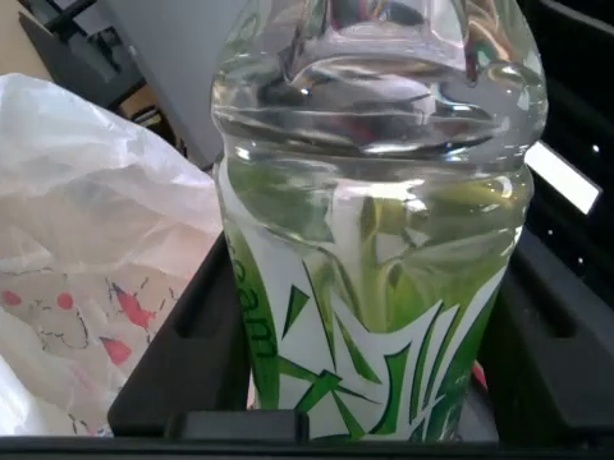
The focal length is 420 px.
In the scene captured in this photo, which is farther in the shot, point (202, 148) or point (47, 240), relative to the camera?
point (202, 148)

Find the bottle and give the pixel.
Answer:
[370,192]

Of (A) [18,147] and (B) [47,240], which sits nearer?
(A) [18,147]

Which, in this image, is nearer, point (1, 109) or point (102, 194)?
point (1, 109)

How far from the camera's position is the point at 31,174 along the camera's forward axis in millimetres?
290

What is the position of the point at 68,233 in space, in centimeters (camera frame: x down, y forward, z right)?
(0.3, 34.8, -19.2)

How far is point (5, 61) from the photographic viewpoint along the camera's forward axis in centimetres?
55.6

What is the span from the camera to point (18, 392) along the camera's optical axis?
0.17 meters

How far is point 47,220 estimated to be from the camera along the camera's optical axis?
0.33m

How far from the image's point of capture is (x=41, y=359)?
0.990 ft

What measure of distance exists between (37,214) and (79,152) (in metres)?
0.06

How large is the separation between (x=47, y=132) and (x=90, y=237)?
0.366 ft

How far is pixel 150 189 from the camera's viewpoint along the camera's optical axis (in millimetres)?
351

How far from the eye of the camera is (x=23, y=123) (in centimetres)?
26.7

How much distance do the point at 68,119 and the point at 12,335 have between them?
150 mm

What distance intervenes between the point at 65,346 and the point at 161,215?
126mm

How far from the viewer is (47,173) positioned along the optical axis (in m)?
0.30

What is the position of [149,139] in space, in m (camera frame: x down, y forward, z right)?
(-0.073, 0.344, -0.126)
